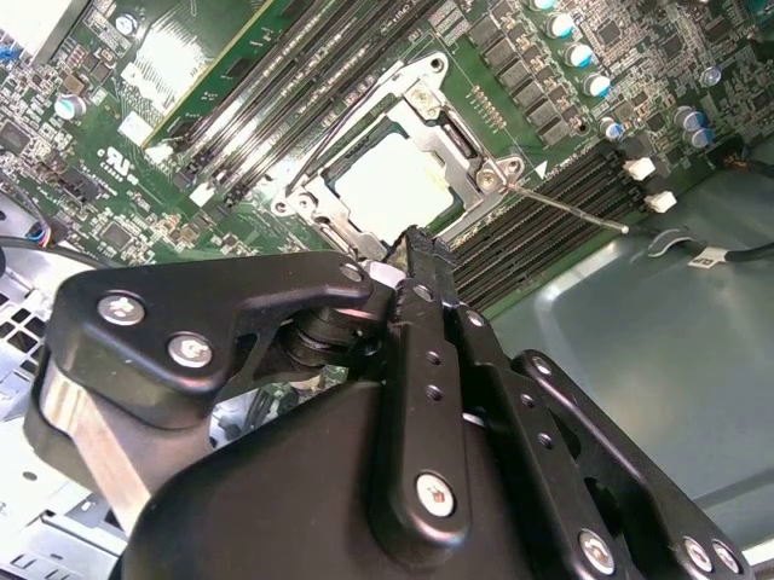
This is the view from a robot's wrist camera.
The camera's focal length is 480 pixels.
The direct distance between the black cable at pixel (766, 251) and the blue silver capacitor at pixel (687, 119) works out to 63 millimeters.
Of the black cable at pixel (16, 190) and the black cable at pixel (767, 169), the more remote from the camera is the black cable at pixel (16, 190).
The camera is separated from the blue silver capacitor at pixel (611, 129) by 198 millimeters.
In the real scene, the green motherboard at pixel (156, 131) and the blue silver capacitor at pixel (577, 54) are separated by 162 millimeters, point to point.
